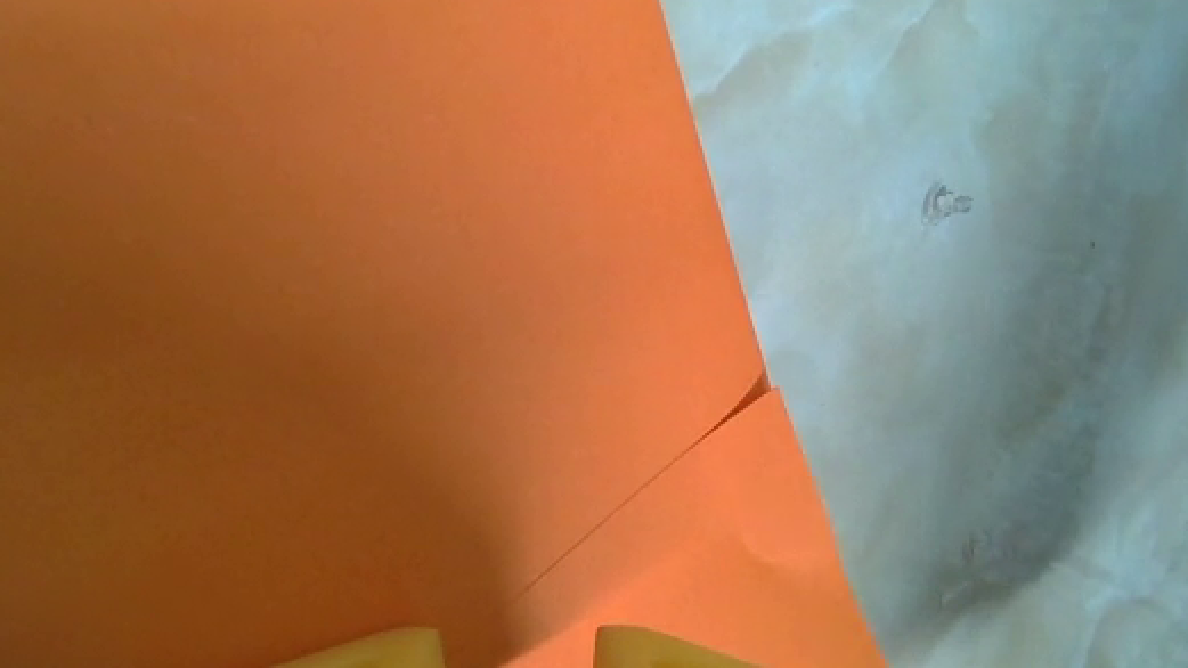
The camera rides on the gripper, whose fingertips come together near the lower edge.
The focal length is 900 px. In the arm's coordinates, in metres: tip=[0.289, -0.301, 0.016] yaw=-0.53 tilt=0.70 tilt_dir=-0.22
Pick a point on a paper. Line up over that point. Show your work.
Paper: at (247, 192)
Where the gripper would land: (493, 651)
Error right in the picture: about -0.023 m
Error up in the picture: about 0.050 m
Picture right, in the arm's axes = (cos(yaw), sin(yaw)) = (cos(-0.53), sin(-0.53)) = (0.863, -0.506)
Picture up, in the arm's axes = (-sin(yaw), cos(yaw)) = (0.506, 0.863)
Move = error right * picture right + error up * picture up = -0.023 * (0.863, -0.506) + 0.050 * (0.506, 0.863) = (0.005, 0.055) m
Goal = tip + move = (0.289, -0.301) + (0.005, 0.055) = (0.294, -0.246) m
Length of the move = sqrt(0.005^2 + 0.055^2) = 0.055 m
Lined up already (within 0.02 m)? 0.055 >= 0.02, so no
